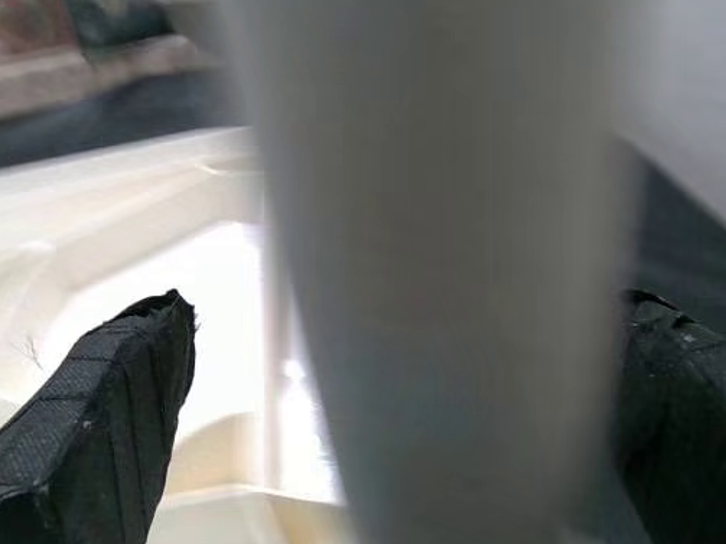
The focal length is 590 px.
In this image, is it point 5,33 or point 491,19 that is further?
point 5,33

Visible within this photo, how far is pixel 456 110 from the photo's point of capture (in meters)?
0.068

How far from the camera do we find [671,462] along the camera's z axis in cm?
7.8

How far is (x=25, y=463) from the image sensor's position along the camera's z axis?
60 mm

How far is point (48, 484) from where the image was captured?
0.058 metres

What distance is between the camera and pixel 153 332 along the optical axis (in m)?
0.086

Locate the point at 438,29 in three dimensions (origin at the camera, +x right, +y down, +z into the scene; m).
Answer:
(0.008, -0.027, 0.065)

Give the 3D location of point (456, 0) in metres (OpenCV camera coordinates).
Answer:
(0.010, -0.030, 0.064)

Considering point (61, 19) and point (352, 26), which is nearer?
point (352, 26)

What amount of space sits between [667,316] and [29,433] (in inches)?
3.40

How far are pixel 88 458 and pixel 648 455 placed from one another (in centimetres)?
7.2

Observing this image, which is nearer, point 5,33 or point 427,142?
point 427,142

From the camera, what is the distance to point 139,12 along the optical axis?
0.780m

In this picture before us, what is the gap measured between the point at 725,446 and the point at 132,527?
0.235ft

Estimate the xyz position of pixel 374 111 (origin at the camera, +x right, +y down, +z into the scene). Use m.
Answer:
(0.001, -0.019, 0.069)

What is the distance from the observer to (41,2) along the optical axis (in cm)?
87.0

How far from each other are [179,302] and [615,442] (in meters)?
0.073

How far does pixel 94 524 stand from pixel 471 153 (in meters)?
0.061

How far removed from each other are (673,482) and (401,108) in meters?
0.059

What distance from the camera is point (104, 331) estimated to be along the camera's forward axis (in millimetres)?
84

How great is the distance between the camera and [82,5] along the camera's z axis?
87.2 cm
